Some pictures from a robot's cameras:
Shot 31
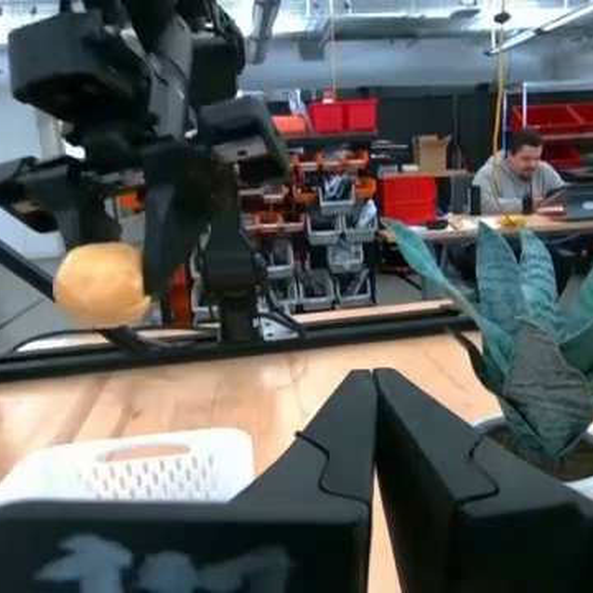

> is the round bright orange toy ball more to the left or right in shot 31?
left
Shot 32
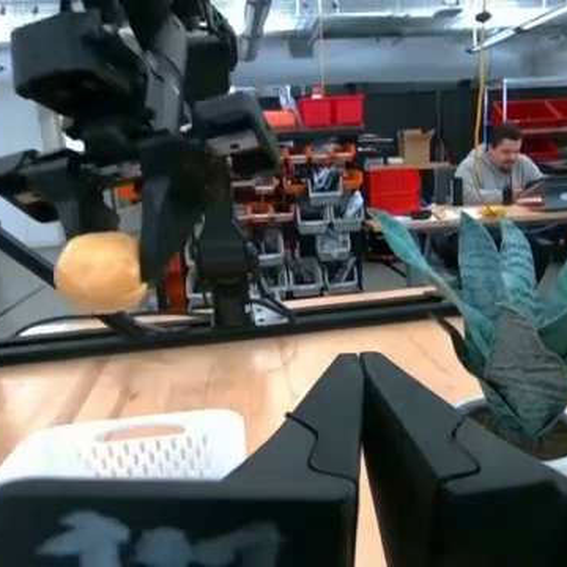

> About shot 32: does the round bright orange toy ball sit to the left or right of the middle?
left
